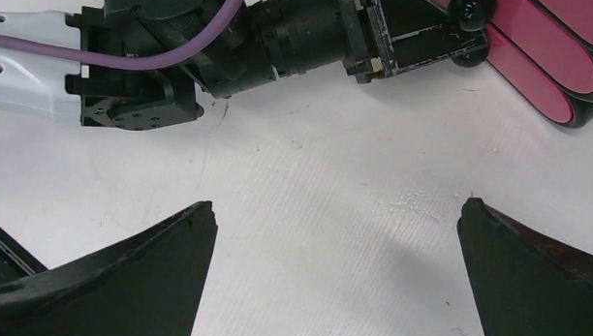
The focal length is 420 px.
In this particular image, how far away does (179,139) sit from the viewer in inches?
17.20

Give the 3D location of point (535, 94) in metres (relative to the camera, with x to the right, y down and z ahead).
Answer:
(0.178, -0.055, 0.293)

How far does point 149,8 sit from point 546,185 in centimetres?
29.9

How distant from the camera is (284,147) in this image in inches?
15.47

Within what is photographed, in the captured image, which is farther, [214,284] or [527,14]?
[214,284]

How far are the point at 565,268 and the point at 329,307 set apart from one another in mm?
286

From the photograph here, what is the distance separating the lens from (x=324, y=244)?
0.360 metres

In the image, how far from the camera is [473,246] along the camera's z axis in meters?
0.130

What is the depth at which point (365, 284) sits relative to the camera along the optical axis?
34.1 centimetres

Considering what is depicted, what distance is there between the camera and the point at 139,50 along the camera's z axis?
0.261m

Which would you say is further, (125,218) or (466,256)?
(125,218)

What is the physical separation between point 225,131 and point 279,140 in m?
0.060

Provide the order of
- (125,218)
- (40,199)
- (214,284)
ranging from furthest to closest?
(40,199) > (125,218) > (214,284)

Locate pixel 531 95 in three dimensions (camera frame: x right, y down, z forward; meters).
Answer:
(0.178, -0.055, 0.299)

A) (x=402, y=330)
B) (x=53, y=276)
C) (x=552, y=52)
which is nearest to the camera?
(x=53, y=276)

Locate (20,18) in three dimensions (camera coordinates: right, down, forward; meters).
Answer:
(-0.175, -0.095, 0.283)

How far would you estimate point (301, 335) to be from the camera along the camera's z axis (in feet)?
1.154

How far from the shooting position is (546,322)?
0.272ft

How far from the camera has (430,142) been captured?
0.344 meters

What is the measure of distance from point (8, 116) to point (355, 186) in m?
0.436

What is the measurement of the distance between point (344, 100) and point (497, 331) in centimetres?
29.1

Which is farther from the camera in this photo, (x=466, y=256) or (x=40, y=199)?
(x=40, y=199)

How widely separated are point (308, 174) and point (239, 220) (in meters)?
0.077
